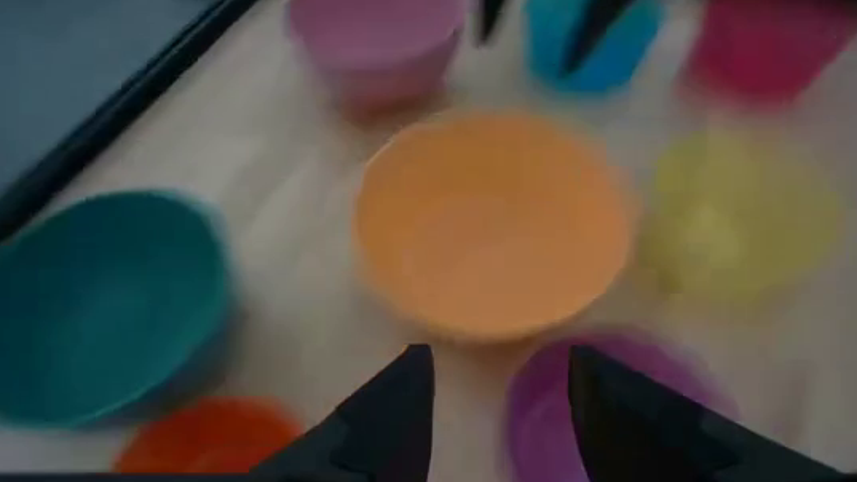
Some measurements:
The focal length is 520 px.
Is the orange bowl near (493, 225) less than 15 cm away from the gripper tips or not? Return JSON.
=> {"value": false}
